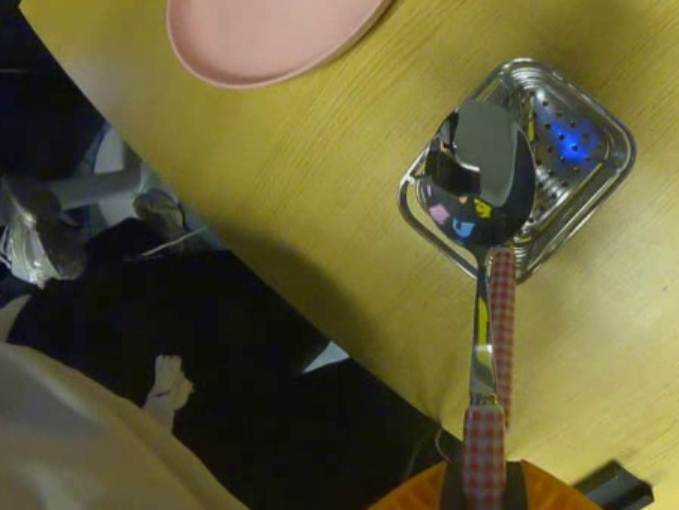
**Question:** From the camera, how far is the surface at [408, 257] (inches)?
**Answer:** About 12.6 in.

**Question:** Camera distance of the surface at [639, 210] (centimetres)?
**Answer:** About 24.8 cm.

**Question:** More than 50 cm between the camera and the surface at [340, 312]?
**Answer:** Nope.

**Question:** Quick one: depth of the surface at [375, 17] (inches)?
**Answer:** About 11.1 in.

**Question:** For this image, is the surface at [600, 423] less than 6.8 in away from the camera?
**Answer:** Nope.

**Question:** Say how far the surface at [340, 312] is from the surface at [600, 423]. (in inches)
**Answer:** About 8.1 in.

